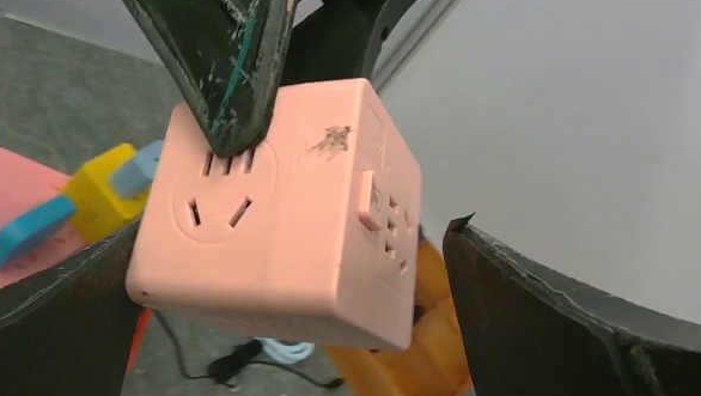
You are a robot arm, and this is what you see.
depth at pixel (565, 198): 728mm
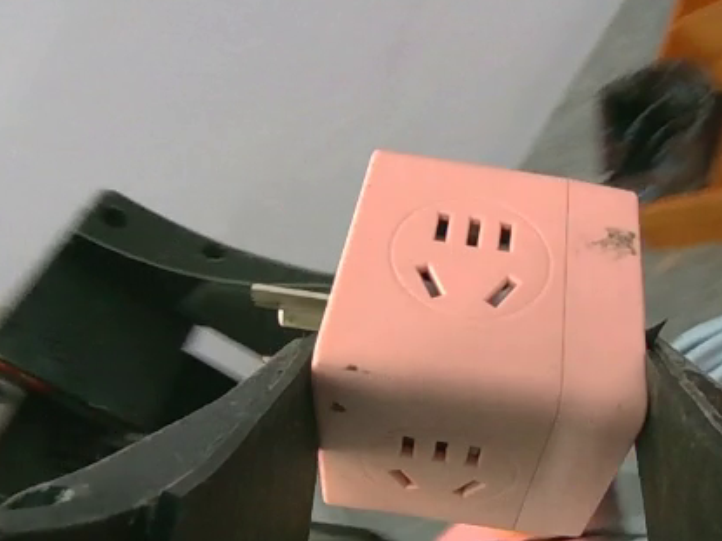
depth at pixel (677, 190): 449mm
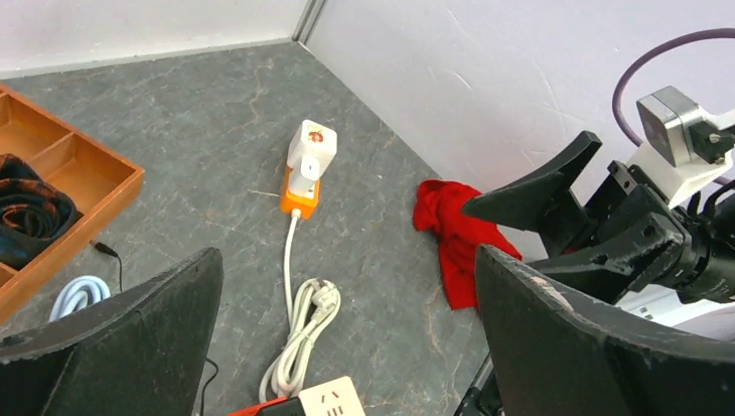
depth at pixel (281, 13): 897mm
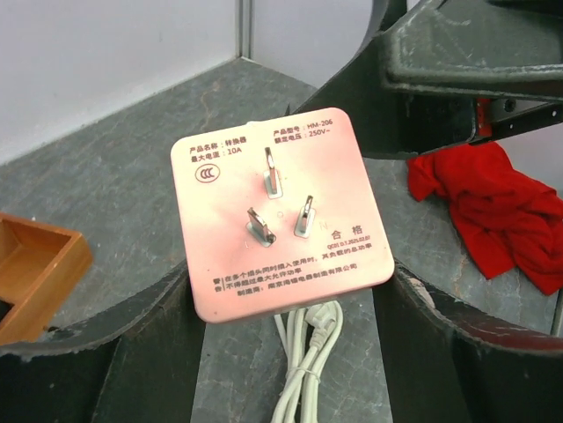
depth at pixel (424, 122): 194mm
